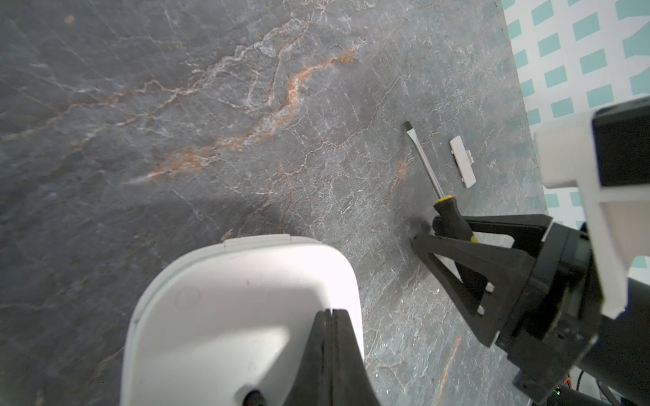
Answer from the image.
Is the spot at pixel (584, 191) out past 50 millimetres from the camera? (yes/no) Yes.
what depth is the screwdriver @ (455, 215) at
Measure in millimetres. The depth is 202 millimetres.
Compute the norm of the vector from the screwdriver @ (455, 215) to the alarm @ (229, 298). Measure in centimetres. Close to 19.4 centimetres.
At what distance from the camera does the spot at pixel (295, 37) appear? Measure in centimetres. It's 15.4 centimetres away.
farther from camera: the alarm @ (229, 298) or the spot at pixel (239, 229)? My answer is the spot at pixel (239, 229).
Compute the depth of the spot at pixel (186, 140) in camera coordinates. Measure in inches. Close to 4.4 inches.
